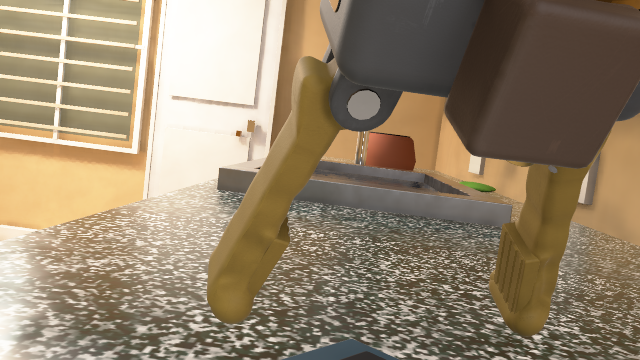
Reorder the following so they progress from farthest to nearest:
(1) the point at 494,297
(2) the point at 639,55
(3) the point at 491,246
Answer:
1. (3) the point at 491,246
2. (1) the point at 494,297
3. (2) the point at 639,55

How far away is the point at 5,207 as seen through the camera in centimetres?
397.8

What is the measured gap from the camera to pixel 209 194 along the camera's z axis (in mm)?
888

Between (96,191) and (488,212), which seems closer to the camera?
(488,212)

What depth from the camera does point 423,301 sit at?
42.3 cm

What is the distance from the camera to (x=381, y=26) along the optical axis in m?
0.123

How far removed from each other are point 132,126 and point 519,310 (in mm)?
3951

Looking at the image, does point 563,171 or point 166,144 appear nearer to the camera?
point 563,171

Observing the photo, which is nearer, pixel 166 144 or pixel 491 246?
pixel 491 246

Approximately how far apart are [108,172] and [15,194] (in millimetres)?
711

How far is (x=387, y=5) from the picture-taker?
0.121m

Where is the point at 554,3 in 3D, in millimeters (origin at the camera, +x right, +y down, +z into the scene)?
(45, -34, 105)

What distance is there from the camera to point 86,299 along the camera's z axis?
1.101 feet

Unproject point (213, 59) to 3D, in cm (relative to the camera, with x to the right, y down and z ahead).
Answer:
(-71.8, -81.2, 370.3)

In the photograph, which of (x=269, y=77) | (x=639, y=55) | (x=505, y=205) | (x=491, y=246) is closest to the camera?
(x=639, y=55)

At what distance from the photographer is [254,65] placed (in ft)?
12.107

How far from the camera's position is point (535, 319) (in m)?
0.210

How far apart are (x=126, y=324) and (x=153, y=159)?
11.996 ft

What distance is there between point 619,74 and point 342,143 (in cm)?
370.0

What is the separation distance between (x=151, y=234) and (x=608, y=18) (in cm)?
49.3

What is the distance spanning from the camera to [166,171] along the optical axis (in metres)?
3.779

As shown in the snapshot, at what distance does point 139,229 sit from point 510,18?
19.85 inches

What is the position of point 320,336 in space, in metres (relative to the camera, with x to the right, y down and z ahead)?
(0.000, 0.092, 0.322)
